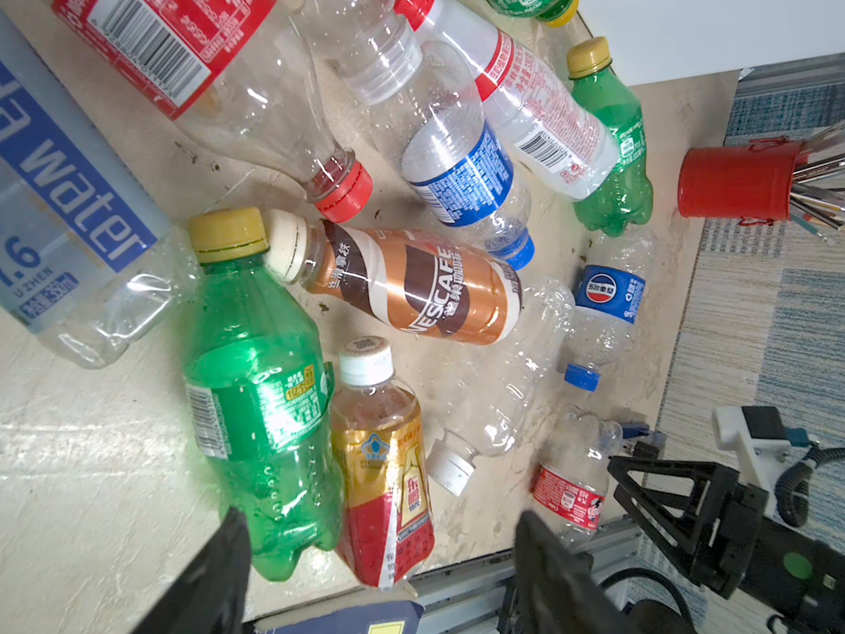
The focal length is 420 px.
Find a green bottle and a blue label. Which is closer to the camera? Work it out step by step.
Green bottle: pixel (261, 384), depth ≈ 16.9 cm
Blue label: pixel (607, 290), depth ≈ 40.2 cm
Comparison: 16.9 < 40.2
Answer: green bottle
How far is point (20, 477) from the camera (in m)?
0.17
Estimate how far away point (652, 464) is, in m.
0.35
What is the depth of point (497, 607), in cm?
43.6
